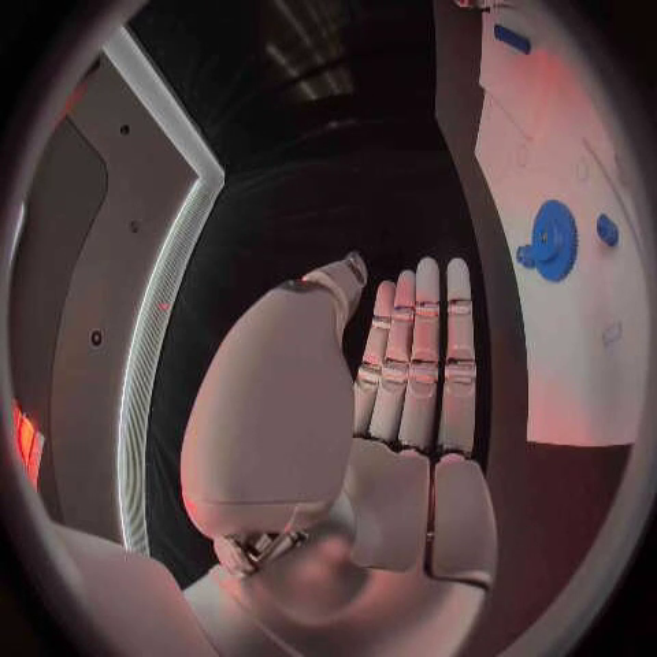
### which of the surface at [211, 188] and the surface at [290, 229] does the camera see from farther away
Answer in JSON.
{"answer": "surface at [211, 188]"}

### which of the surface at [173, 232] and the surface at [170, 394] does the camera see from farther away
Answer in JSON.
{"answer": "surface at [173, 232]"}

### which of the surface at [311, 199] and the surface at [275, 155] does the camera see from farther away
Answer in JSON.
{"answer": "surface at [275, 155]"}

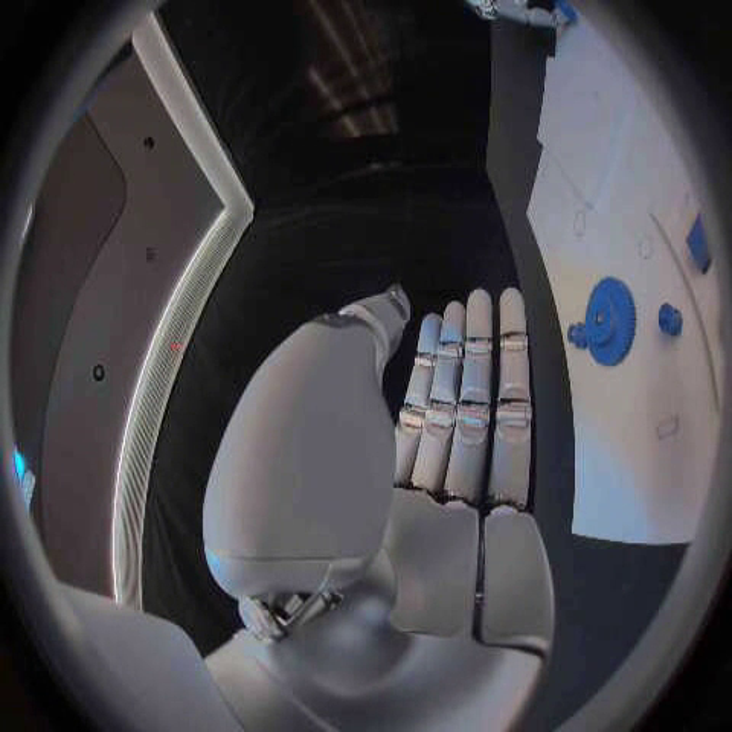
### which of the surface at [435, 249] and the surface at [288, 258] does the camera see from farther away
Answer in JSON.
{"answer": "surface at [288, 258]"}

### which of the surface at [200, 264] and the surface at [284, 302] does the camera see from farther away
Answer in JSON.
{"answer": "surface at [200, 264]"}

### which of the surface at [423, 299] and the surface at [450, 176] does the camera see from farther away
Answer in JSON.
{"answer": "surface at [450, 176]"}

